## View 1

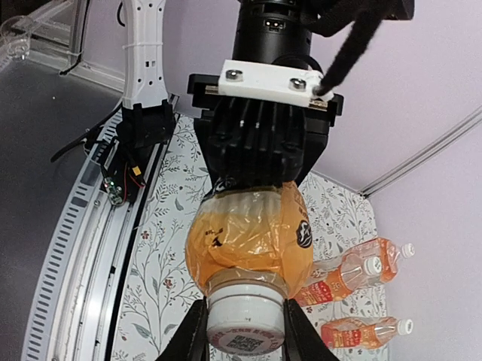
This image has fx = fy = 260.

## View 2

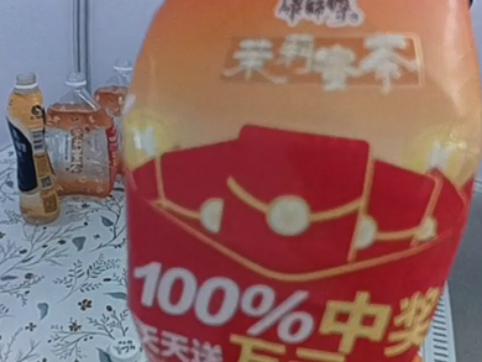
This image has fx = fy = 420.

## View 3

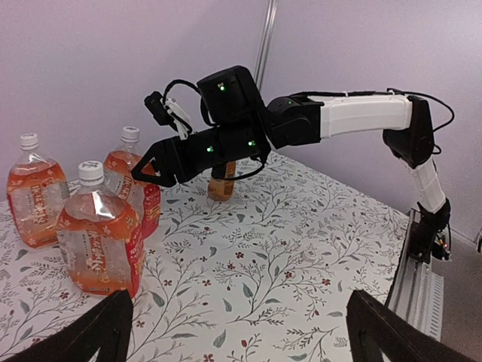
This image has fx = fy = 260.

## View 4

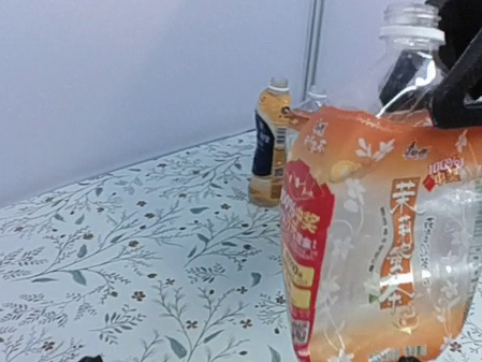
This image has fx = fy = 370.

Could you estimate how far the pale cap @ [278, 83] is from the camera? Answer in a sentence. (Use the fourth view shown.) Its depth is about 53.5 centimetres.
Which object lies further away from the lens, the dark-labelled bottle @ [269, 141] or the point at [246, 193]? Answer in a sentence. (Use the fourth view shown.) The point at [246, 193] is the more distant one.
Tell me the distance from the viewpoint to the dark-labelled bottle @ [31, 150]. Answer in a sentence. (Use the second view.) Its depth is about 50.5 centimetres.
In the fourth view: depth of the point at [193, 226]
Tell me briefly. 55.7 centimetres.
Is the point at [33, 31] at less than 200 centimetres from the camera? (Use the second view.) yes
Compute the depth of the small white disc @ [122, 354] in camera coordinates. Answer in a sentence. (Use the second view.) It's about 38.5 centimetres away.
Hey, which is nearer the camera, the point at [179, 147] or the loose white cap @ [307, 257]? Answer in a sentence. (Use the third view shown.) That's the point at [179, 147].
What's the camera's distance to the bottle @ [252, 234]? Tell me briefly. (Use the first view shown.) Roughly 9.6 centimetres from the viewpoint.
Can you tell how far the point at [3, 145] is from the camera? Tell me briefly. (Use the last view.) About 54.5 centimetres from the camera.
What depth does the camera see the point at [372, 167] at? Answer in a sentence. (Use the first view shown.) I'd say 78.8 centimetres.
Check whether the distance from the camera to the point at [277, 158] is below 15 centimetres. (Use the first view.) yes
